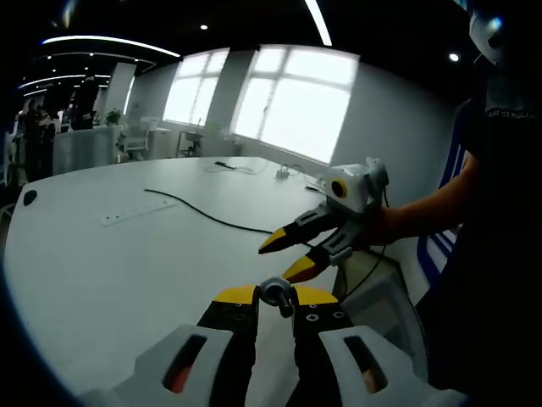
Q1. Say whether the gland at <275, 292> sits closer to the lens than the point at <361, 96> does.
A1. yes

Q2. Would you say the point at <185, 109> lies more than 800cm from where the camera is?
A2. no

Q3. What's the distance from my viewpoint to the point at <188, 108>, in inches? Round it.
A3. about 132in

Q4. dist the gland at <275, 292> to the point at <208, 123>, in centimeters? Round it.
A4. about 363cm

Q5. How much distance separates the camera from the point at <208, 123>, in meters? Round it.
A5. about 3.07m

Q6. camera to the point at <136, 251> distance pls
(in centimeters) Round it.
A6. about 32cm

